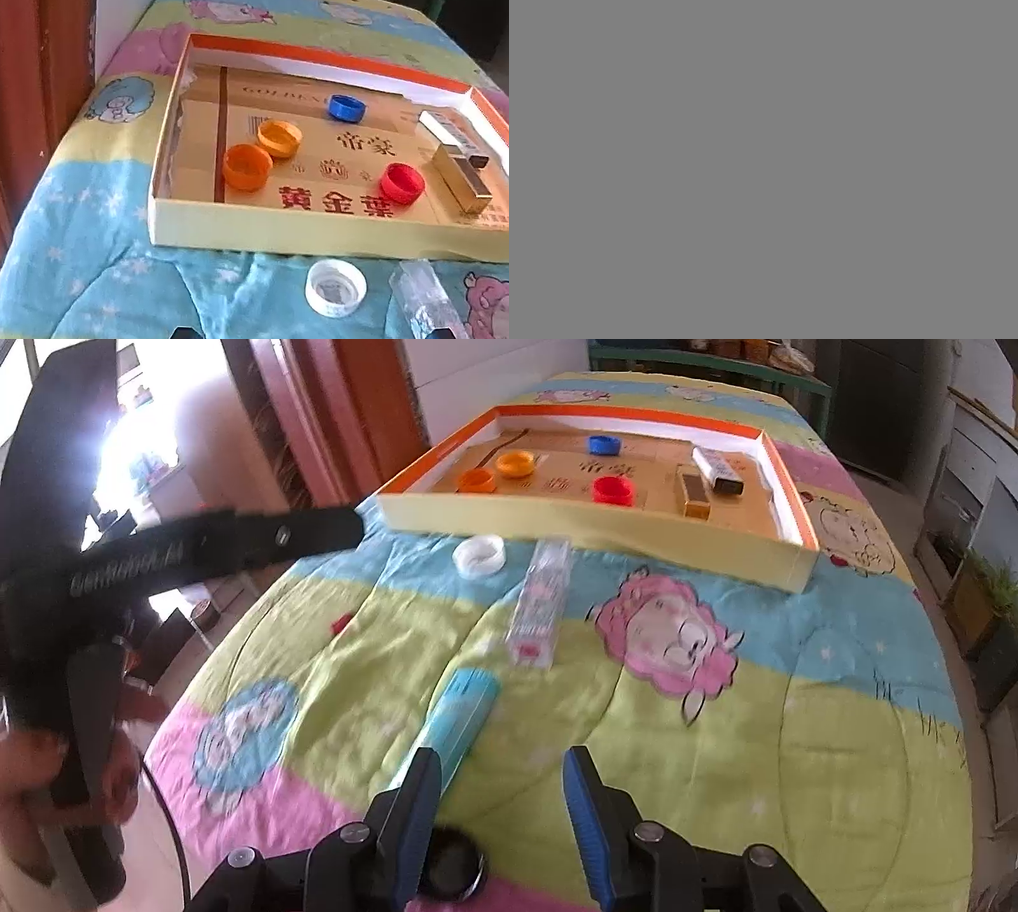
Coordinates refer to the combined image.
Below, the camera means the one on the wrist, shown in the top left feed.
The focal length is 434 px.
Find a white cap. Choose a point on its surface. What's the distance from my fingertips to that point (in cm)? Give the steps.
Where the fingertips would meet: pixel (316, 335), depth ≈ 13.1 cm
White cap: pixel (336, 288), depth ≈ 22.6 cm
Forward = object depth - fingertip depth = 22.6 - 13.1 = 9.5 cm
Right of the fingertips ≈ 1.0 cm
Down from the fingertips ≈ 0.0 cm
Straight-line distance = √(forward² + right² + down²) = √(9.5² + 1.0² + 0.0²) = 9.6 cm
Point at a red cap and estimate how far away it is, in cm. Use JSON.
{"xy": [402, 183], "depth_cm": 30.8}
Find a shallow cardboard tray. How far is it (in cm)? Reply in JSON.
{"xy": [360, 237], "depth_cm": 23.6}
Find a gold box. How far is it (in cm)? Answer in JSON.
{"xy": [462, 181], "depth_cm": 31.2}
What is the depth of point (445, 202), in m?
0.312
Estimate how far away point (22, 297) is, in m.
0.173
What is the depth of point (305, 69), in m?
0.395
